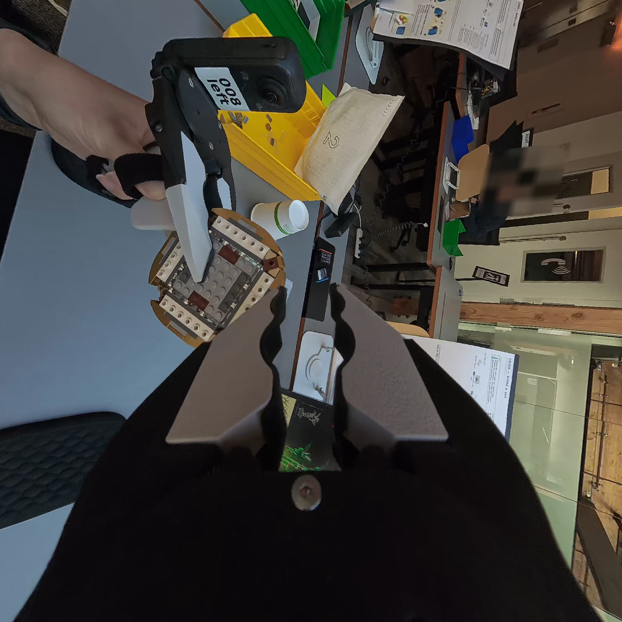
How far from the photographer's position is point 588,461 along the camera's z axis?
10.250ft

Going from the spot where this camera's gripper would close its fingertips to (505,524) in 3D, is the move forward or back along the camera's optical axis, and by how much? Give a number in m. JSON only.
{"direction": "back", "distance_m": 0.104}

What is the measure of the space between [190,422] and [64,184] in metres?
0.482

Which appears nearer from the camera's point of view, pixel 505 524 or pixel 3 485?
pixel 505 524

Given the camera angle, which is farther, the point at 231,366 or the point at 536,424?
the point at 536,424

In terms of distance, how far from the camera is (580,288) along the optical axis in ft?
11.582

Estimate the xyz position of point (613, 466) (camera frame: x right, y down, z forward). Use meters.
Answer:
(3.472, 1.781, 2.993)

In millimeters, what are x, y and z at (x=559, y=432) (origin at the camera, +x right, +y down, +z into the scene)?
(2994, 1467, 3138)

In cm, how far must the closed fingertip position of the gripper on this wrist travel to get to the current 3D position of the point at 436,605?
13.0

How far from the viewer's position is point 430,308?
1841 millimetres

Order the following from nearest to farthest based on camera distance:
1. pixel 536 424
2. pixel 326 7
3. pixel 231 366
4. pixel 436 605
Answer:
pixel 436 605 < pixel 231 366 < pixel 326 7 < pixel 536 424

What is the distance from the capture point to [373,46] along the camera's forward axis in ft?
3.113

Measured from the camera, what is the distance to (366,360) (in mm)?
86

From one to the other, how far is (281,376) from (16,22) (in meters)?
1.306

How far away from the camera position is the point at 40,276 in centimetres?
35.5

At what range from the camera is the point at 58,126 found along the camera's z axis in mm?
190

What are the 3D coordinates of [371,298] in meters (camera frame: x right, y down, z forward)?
(0.615, -0.130, 2.643)

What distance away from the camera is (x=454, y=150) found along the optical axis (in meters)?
2.071

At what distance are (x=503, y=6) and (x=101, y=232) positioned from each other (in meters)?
1.325

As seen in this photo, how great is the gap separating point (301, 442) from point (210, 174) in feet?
1.701

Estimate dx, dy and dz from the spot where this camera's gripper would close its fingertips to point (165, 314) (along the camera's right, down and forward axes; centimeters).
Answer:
(-10.5, 1.6, 3.8)

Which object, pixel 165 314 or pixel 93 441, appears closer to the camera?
pixel 165 314

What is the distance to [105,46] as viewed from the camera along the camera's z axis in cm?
38.9

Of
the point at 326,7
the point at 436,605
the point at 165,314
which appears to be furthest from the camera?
the point at 326,7

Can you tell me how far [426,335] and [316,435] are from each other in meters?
0.350

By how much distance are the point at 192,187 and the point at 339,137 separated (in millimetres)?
544

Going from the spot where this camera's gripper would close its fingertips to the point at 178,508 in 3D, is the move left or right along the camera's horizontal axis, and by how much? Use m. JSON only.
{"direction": "left", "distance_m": 0.023}
